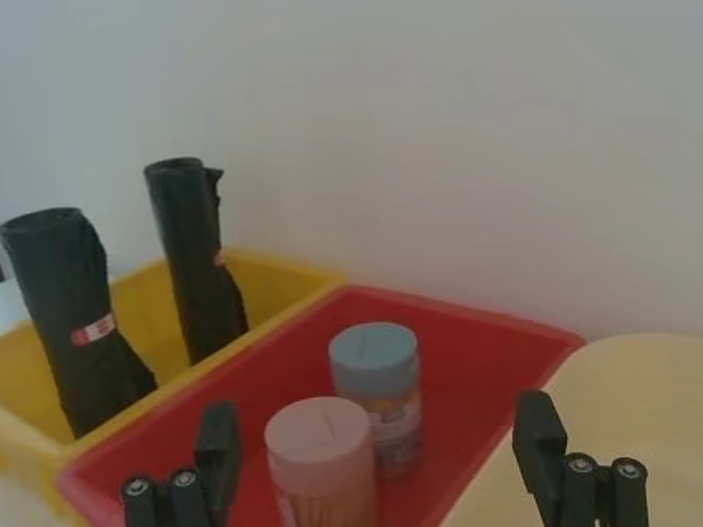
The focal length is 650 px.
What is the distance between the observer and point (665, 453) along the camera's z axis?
351 mm

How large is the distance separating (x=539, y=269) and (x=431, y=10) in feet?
0.55

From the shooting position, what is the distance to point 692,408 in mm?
339

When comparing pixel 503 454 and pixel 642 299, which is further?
pixel 642 299

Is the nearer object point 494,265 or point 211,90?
point 494,265

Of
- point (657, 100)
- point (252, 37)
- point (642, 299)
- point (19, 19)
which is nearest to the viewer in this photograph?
point (657, 100)

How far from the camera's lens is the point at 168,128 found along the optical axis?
0.55 m

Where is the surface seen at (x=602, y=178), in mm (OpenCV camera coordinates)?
(138, -47, 358)

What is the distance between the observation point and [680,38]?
0.31m

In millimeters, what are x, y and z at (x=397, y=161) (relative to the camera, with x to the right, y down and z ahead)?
(30, -67, 435)

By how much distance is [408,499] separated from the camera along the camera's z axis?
353mm

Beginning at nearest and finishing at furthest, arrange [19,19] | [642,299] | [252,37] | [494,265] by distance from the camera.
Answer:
[642,299], [494,265], [252,37], [19,19]

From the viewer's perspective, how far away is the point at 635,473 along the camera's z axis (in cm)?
14.4

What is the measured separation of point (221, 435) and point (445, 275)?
307 mm

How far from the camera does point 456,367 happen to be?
16.11 inches

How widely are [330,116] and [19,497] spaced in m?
0.31

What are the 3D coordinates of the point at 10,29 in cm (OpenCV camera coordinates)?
(-32.7, -22.5, 63.0)

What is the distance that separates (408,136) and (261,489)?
23.5 cm

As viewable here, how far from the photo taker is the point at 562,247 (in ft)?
1.28

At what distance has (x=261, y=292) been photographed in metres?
0.50

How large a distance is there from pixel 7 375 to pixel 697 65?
0.46 meters

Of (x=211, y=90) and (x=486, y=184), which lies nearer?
(x=486, y=184)

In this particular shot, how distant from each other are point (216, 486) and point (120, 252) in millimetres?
563
